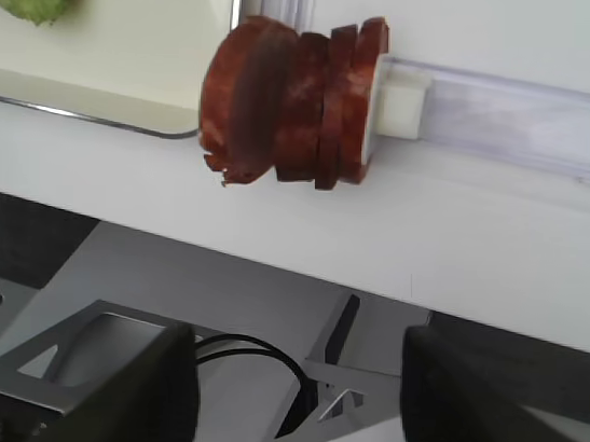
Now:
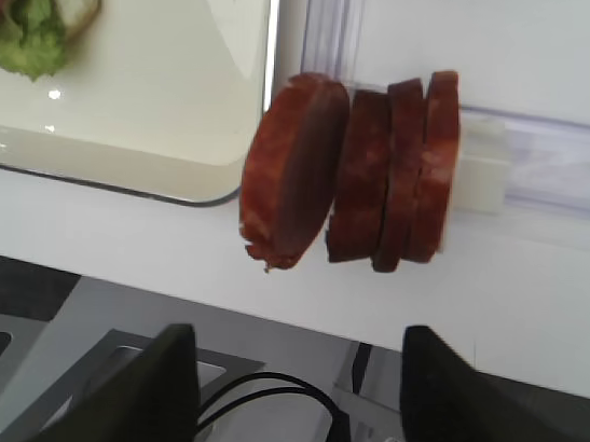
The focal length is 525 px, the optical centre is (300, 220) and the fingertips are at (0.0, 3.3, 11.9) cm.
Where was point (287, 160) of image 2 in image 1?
[239, 77]
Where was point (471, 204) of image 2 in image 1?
[395, 130]
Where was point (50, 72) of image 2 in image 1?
[52, 18]
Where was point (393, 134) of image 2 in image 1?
[328, 63]
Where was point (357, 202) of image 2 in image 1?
[297, 119]
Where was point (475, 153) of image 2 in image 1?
[395, 83]
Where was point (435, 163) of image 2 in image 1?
[358, 82]
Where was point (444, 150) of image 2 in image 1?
[365, 72]
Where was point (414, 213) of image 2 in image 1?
[340, 123]
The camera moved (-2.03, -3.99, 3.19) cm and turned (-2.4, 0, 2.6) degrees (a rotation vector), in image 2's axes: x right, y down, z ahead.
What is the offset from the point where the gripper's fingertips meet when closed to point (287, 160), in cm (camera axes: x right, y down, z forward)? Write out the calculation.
Match in image 1: (239, 77)
Lens distortion: small
Without the rotation = (239, 77) rotated by (2.4, 0, -2.6) degrees = (231, 56)
Parallax in y = 56 - 160 = -104 px
Pixels from centre = 56 - 220 = -164 px
Depth = (focal length · move down - pixels from centre · move ahead) / parallax = (525 · (-3.99) - (-164) · 3.19) / (-104) = (-2094.75 - (-523.16)) / (-104) = -1571.59 / (-104) = 15.1 cm
Right of the camera = (x - centre x) · depth / focal length = (287 - 300) · 15.1 / 525 = -0.4 cm
Down from the camera = (y - centre y) · depth / focal length = (160 - 220) · 15.1 / 525 = -1.7 cm
From the fingertips = (right, down, depth) - fingertips = (-0.4, -1.7, 15.1) - (0.0, 3.3, 11.9) = (-0.4, -5.0, 3.2) cm
Is that point where the fingertips would close? no
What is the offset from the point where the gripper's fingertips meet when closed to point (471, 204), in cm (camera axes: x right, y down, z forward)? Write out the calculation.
Match in image 1: (395, 130)
Lens distortion: small
Without the rotation = (395, 130) rotated by (2.4, 0, -2.6) degrees = (391, 103)
Parallax in y = 103 - 204 = -101 px
Pixels from centre = 103 - 220 = -117 px
Depth = (focal length · move down - pixels from centre · move ahead) / parallax = (525 · (-3.99) - (-117) · 3.19) / (-101) = (-2094.75 - (-373.23)) / (-101) = -1721.52 / (-101) = 17.0 cm
Right of the camera = (x - centre x) · depth / focal length = (471 - 300) · 17.0 / 525 = 5.5 cm
Down from the camera = (y - centre y) · depth / focal length = (204 - 220) · 17.0 / 525 = -0.5 cm
From the fingertips = (right, down, depth) - fingertips = (5.5, -0.5, 17.0) - (0.0, 3.3, 11.9) = (5.5, -3.8, 5.1) cm
Is that point where the fingertips would close? no
